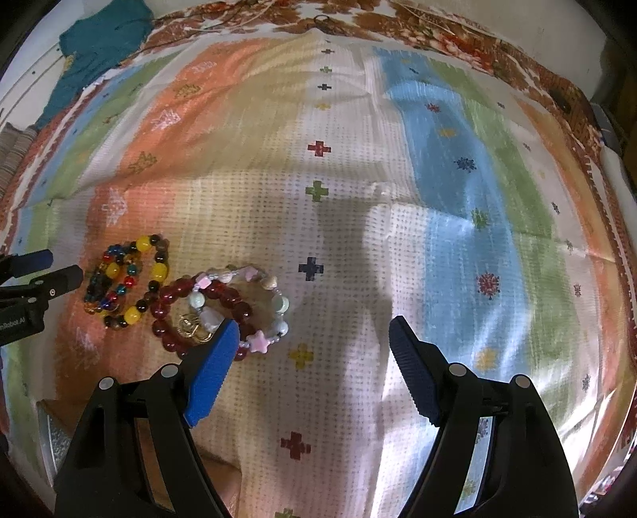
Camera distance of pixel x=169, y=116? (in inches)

8.5 inches

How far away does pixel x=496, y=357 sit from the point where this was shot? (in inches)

5.5 inches

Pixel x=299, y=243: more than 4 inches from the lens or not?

yes

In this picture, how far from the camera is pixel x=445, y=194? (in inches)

7.1 inches

